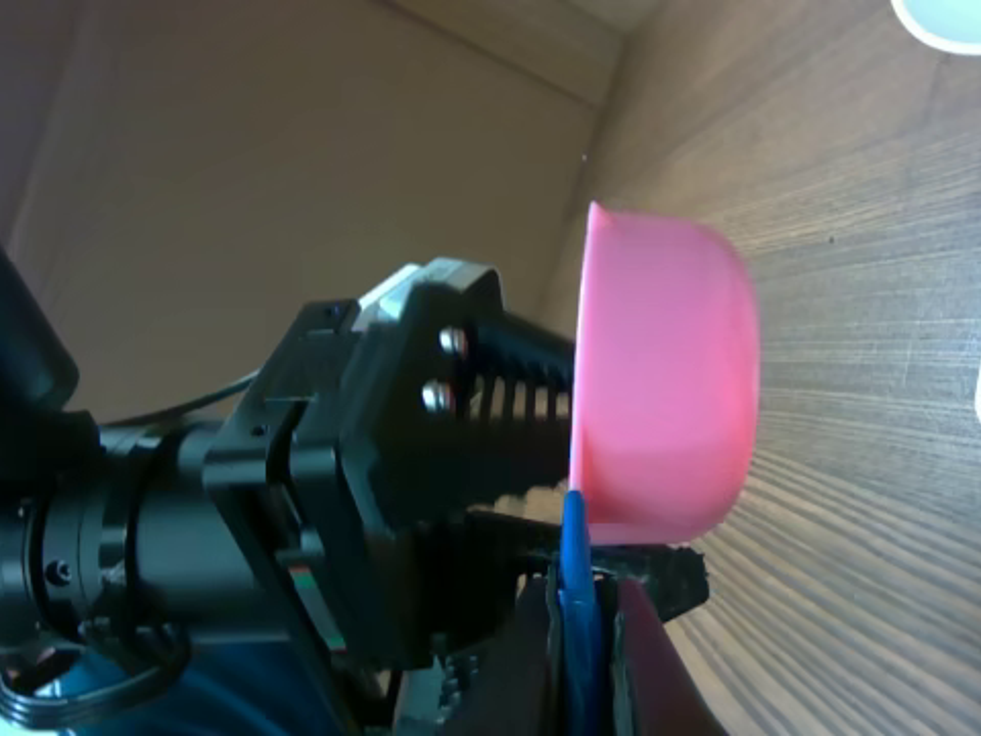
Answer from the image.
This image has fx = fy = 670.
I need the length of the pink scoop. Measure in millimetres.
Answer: 59
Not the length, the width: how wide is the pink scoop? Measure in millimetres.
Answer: 31
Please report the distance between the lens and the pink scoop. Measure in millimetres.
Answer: 112
